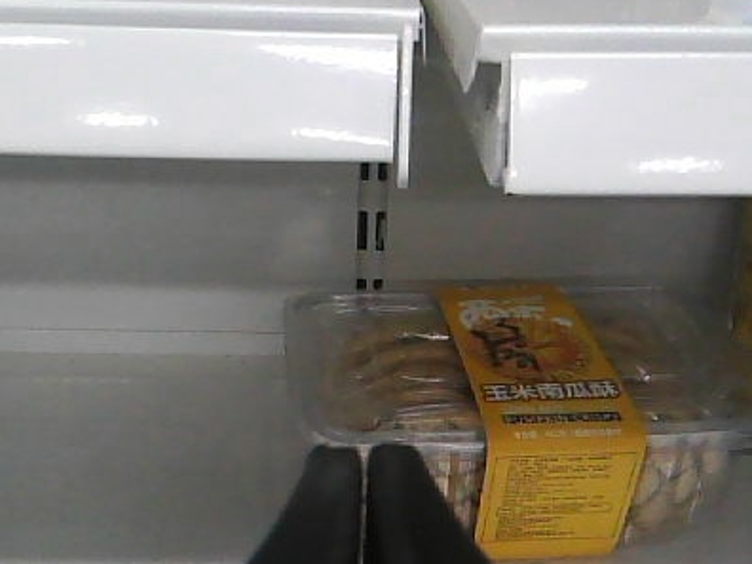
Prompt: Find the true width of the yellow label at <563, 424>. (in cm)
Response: 7.2 centimetres

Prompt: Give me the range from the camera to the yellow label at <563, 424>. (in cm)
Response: 42.1 centimetres

